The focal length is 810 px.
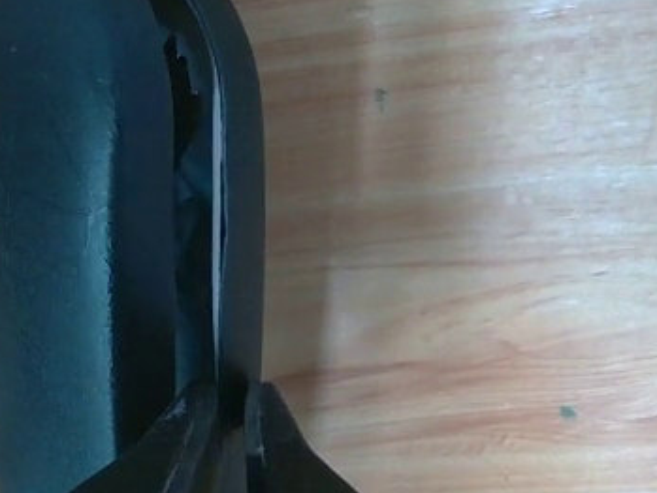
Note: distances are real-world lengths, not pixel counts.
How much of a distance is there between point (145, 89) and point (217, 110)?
1.1cm

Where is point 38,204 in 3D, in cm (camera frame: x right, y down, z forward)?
(-4.5, -0.7, 12.3)

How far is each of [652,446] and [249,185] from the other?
0.369 feet

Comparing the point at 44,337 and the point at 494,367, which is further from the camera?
the point at 494,367

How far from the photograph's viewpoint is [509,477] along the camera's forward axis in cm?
19.1

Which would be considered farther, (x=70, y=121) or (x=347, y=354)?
(x=347, y=354)

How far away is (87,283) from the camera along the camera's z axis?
0.122m

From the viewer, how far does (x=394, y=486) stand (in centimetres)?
19.7

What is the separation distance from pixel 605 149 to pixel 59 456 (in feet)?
0.370

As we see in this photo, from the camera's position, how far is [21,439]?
14.4 cm

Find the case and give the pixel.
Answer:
(247, 396)

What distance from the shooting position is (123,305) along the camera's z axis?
0.403 ft

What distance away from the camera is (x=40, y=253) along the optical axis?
0.126 m

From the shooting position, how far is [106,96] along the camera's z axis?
113 millimetres

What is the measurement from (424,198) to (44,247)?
0.073 m

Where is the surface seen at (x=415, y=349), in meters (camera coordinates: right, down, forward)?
(0.018, 0.023, 0.178)

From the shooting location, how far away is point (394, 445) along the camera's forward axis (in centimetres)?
19.1

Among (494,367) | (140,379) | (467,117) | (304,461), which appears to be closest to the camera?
(304,461)
